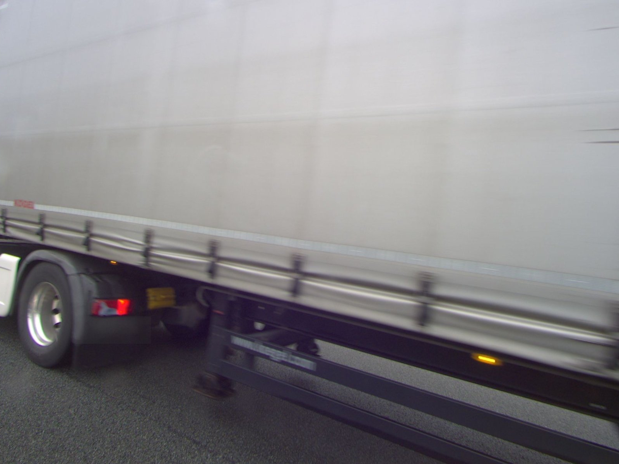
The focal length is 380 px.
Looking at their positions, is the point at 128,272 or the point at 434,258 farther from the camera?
the point at 128,272

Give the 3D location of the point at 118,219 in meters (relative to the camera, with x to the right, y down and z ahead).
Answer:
(-1.52, -0.10, 2.97)

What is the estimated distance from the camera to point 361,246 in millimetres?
2008

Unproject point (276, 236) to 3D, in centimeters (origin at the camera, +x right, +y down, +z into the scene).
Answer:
(-20, 3, 225)

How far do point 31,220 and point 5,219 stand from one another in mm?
630

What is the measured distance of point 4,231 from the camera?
13.0 ft

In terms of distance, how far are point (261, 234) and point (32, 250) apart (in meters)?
4.14

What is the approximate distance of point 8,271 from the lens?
12.7 feet

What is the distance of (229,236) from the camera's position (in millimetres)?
2365

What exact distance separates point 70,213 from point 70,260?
1688 millimetres

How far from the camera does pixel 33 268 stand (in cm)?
382

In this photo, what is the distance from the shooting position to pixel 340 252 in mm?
2023

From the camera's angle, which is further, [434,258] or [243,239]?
[243,239]

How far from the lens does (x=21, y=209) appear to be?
379cm

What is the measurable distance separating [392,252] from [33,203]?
3635 mm

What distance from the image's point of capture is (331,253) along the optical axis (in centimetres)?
206

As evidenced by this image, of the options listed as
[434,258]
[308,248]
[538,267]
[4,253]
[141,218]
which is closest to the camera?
[538,267]

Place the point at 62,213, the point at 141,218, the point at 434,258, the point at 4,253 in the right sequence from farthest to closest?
the point at 4,253 → the point at 62,213 → the point at 141,218 → the point at 434,258

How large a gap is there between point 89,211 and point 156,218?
976 mm

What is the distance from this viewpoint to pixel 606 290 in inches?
60.0

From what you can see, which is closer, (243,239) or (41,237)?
(243,239)

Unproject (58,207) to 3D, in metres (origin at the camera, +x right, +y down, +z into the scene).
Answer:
(-2.38, -0.22, 3.49)

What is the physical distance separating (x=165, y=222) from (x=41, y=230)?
1.84 meters
